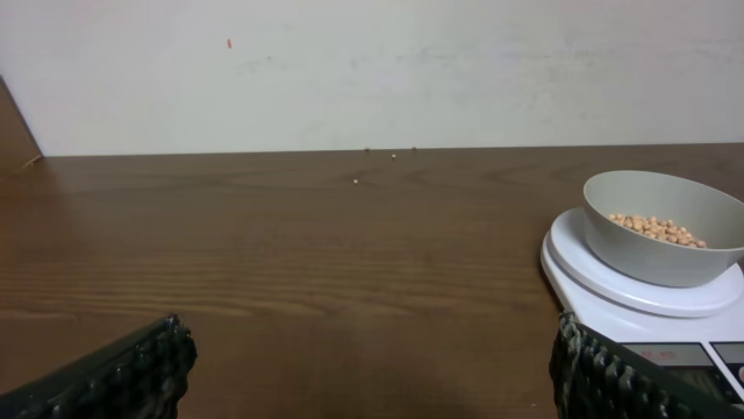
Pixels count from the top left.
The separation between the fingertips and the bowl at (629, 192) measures 14 inches.
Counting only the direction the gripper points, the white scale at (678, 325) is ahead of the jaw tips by 5 inches.
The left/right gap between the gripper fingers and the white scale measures 9 inches right.
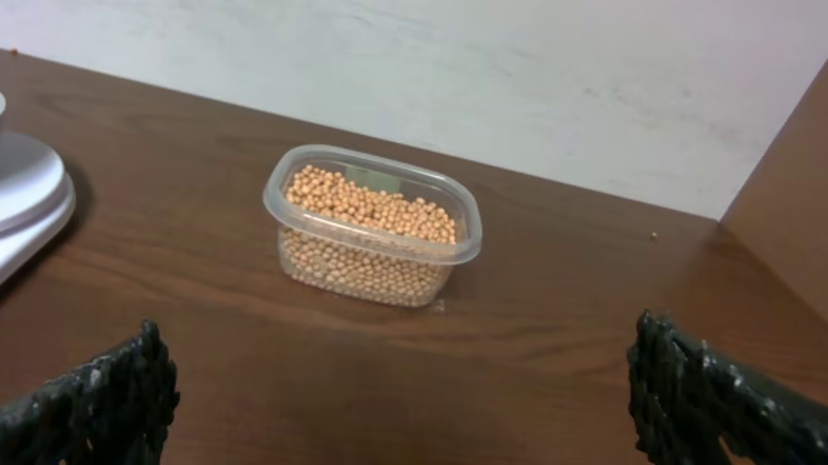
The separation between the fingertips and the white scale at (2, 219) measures 12 inches.
